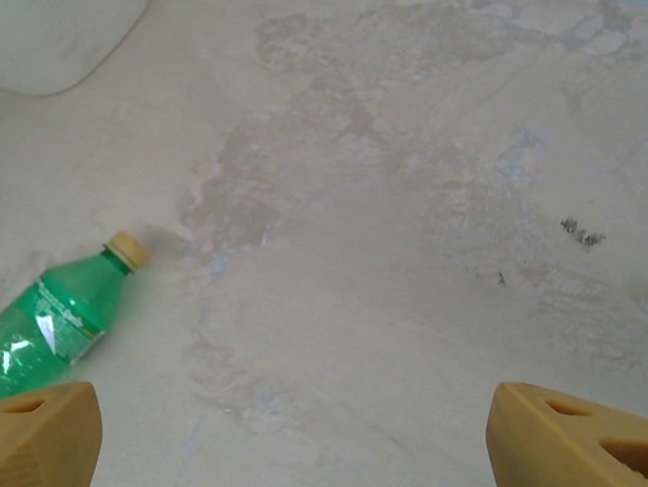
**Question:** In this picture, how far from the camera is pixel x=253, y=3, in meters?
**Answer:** 0.532

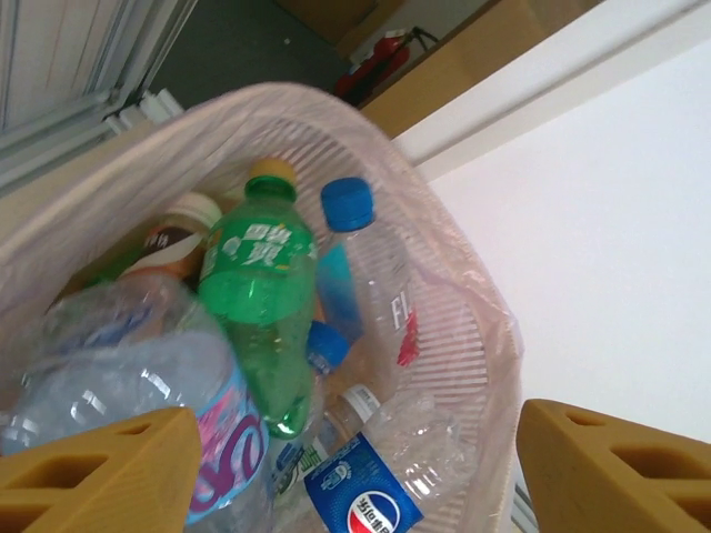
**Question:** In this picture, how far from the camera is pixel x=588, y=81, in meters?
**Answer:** 0.362

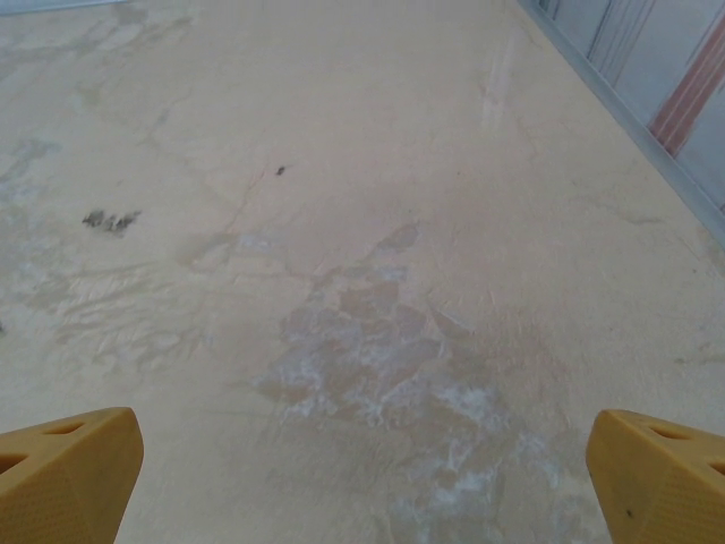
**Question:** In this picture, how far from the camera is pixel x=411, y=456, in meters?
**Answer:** 0.176

